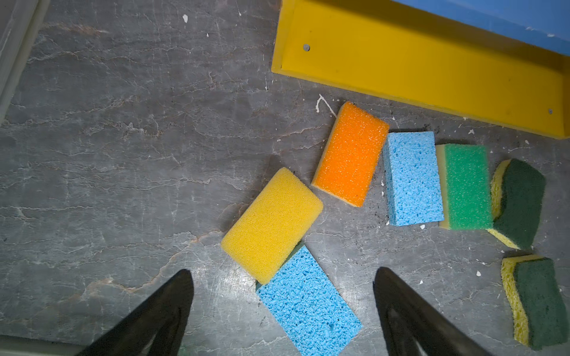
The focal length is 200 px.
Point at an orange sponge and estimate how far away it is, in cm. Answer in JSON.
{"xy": [351, 154], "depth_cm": 26.1}
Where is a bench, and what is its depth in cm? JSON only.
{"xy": [123, 138], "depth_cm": 23.8}
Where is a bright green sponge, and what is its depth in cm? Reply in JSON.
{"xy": [465, 187], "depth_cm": 28.4}
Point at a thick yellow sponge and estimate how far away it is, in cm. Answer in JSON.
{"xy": [270, 220], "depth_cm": 23.1}
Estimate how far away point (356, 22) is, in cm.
28.9
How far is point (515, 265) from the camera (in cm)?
28.9
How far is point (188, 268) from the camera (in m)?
0.236
